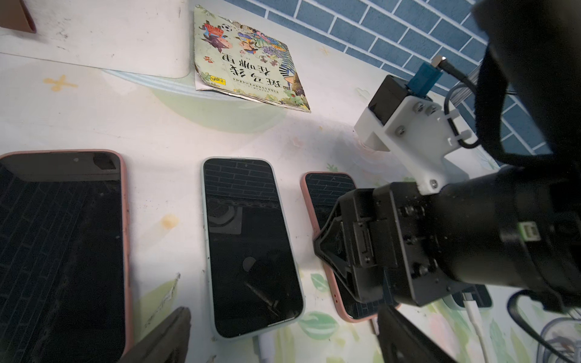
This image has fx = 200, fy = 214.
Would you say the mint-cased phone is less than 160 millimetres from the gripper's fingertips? Yes.
